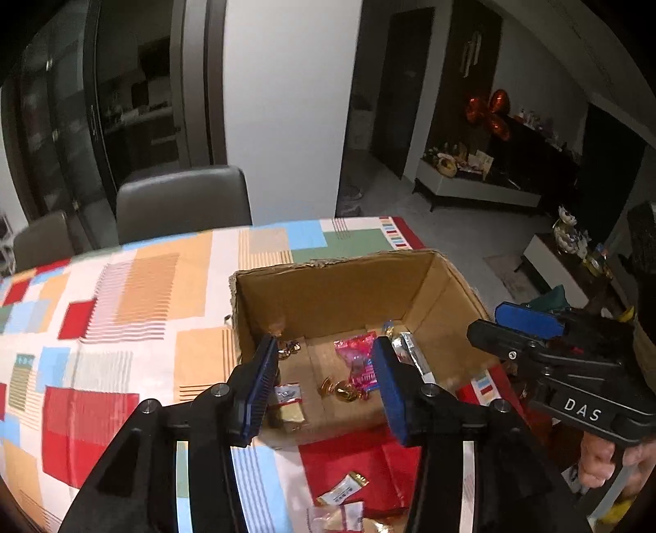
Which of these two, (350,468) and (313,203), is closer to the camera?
(350,468)

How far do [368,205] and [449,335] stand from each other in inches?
76.85

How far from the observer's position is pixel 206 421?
0.06m

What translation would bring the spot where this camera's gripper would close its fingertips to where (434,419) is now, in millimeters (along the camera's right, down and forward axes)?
(34, 8, -67)

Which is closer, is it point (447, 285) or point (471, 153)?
point (447, 285)

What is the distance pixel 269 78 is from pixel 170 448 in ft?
4.06

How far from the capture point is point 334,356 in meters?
0.33

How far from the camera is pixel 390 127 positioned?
2612 millimetres

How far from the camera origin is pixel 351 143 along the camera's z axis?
3.08 meters

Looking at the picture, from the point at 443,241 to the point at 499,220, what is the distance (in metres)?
1.17

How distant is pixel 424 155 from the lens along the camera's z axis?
207.8cm

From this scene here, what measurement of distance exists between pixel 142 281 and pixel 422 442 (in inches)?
19.97

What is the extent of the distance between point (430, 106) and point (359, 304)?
240.3 cm

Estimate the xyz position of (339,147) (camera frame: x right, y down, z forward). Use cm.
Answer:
(7.6, -68.3, 118.3)

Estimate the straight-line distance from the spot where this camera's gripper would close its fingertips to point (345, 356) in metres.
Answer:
0.20

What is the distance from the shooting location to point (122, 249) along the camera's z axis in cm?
44.7

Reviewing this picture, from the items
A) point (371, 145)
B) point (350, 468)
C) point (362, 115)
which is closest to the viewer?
point (350, 468)

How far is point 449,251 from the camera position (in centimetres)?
174.5

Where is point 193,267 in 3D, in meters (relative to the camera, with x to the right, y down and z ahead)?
(-0.247, -0.021, 0.429)

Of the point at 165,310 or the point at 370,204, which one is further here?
the point at 370,204

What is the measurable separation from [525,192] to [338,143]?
254.1 centimetres

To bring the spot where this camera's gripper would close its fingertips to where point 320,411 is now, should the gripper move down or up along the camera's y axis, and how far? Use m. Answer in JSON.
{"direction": "down", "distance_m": 0.127}

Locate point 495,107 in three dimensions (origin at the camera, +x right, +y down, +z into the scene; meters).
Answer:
(1.675, -1.692, 1.617)

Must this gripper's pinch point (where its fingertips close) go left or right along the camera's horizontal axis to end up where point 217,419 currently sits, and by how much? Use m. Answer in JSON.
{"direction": "left", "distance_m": 0.033}

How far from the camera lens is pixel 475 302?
22.9 cm

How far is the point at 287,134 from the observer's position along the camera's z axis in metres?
1.07

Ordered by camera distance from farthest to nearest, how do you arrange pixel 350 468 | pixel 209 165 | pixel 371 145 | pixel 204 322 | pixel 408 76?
pixel 371 145 → pixel 408 76 → pixel 209 165 → pixel 204 322 → pixel 350 468
